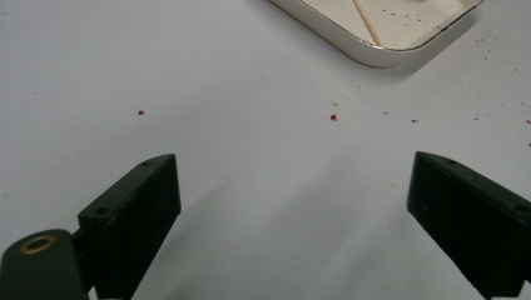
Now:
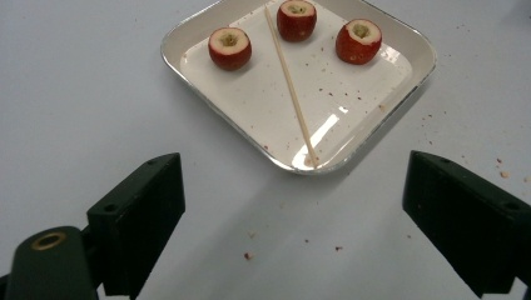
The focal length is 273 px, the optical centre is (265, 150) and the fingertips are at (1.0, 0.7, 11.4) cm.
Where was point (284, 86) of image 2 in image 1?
[351, 4]
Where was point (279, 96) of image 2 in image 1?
[348, 11]
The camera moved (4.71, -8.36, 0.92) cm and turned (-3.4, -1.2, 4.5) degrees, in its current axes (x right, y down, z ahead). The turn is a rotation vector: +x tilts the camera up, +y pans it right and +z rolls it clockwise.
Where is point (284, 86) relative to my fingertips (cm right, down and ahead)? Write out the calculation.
In image 1: (351, 4)
Lens distortion: small
With the camera's turn undone = (351, 4) rotated by (3.4, 1.2, -4.5) degrees = (348, -25)
Disparity in y = -25 - 86 = -111 px
Pixels from centre = -25 - 150 = -175 px
Depth = (focal length * move down - pixels from centre * move ahead) / disparity = (273 * (-8.36) - (-175) * 0.92) / (-111) = (-2282.28 - (-161)) / (-111) = -2121.28 / (-111) = 19.1 cm
Right of the camera = (x - centre x) * depth / focal length = (284 - 265) * 19.1 / 273 = 1.3 cm
Down from the camera = (y - centre y) * depth / focal length = (86 - 150) * 19.1 / 273 = -4.5 cm
Offset = (right, down, depth) - fingertips = (1.3, -4.5, 19.1) - (1.0, 0.7, 11.4) = (0.3, -5.2, 7.7) cm
Would closing now pinch that exact spot? no
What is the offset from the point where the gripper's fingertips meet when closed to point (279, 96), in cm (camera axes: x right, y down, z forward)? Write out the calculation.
In image 1: (348, 11)
Lens distortion: small
With the camera's turn undone = (348, 11) rotated by (3.4, 1.2, -4.5) degrees = (345, -18)
Disparity in y = -18 - 96 = -114 px
Pixels from centre = -18 - 150 = -168 px
Depth = (focal length * move down - pixels from centre * move ahead) / disparity = (273 * (-8.36) - (-168) * 0.92) / (-114) = (-2282.28 - (-154.56)) / (-114) = -2127.72 / (-114) = 18.7 cm
Right of the camera = (x - centre x) * depth / focal length = (279 - 265) * 18.7 / 273 = 1.0 cm
Down from the camera = (y - centre y) * depth / focal length = (96 - 150) * 18.7 / 273 = -3.7 cm
Offset = (right, down, depth) - fingertips = (1.0, -3.7, 18.7) - (1.0, 0.7, 11.4) = (0.0, -4.4, 7.3) cm
Would closing now pinch that exact spot? no
